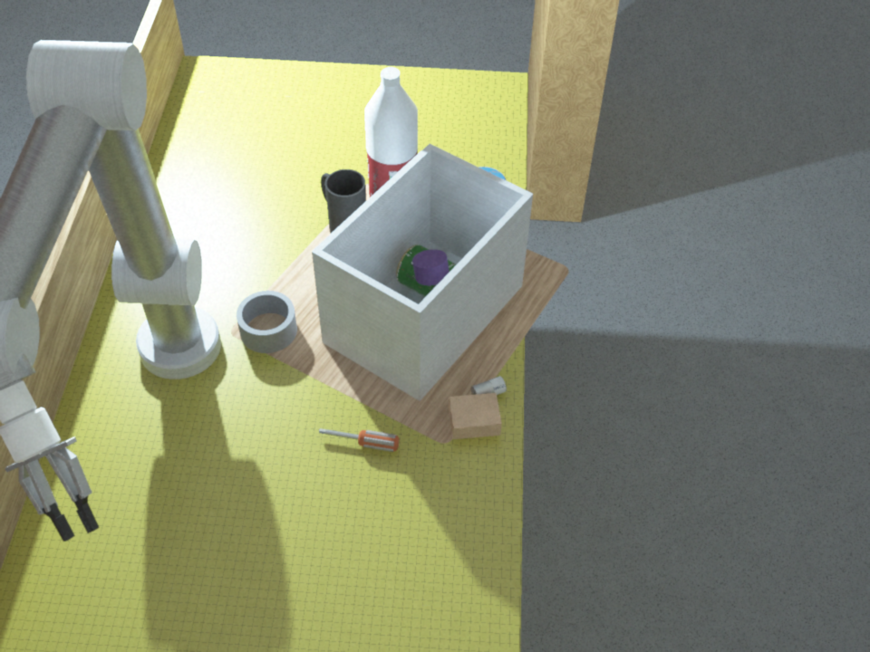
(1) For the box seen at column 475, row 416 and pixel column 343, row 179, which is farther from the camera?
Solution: Pixel column 343, row 179 is deeper.
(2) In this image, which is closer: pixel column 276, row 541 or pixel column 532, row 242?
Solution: Pixel column 276, row 541 is nearer.
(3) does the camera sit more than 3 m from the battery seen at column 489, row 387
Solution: No.
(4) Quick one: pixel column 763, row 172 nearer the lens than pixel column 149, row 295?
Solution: No.
